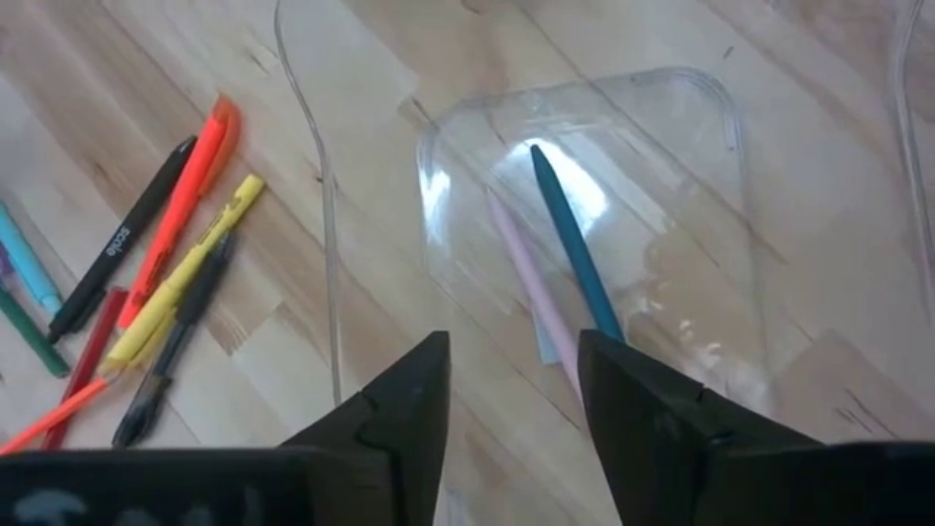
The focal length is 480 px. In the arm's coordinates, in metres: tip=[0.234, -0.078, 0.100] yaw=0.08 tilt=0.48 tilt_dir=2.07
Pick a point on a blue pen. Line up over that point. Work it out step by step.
Blue pen: at (24, 260)
Going straight down, the gripper lands at: (541, 324)
Offset right in the image ≈ -0.297 m
Offset up in the image ≈ 0.032 m
Image right, in the arm's axes = (cos(yaw), sin(yaw)) = (cos(0.08), sin(0.08)) = (0.997, 0.080)
Image up, in the arm's axes = (-sin(yaw), cos(yaw)) = (-0.080, 0.997)
Move = offset right × image right + offset up × image up = -0.297 × (0.997, 0.080) + 0.032 × (-0.080, 0.997) = (-0.299, 0.008) m
New position = tip + move = (0.234, -0.078) + (-0.299, 0.008) = (-0.065, -0.070) m
Length of the move = √((-0.299)² + 0.008²) = 0.299 m
Lined up already (within 0.02 m)? 0.299 ≥ 0.02, so no
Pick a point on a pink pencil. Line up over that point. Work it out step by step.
Pink pencil: at (544, 304)
Going straight down, the gripper lands at: (541, 324)
Offset right in the image ≈ 0.002 m
Offset up in the image ≈ 0.009 m
Image right, in the arm's axes = (cos(yaw), sin(yaw)) = (cos(0.08), sin(0.08)) = (0.997, 0.080)
Image up, in the arm's axes = (-sin(yaw), cos(yaw)) = (-0.080, 0.997)
Move = offset right × image right + offset up × image up = 0.002 × (0.997, 0.080) + 0.009 × (-0.080, 0.997) = (0.001, 0.009) m
New position = tip + move = (0.234, -0.078) + (0.001, 0.009) = (0.235, -0.069) m
Length of the move = √(0.001² + 0.009²) = 0.009 m
Lined up already (within 0.02 m)? 0.009 < 0.02, so yes
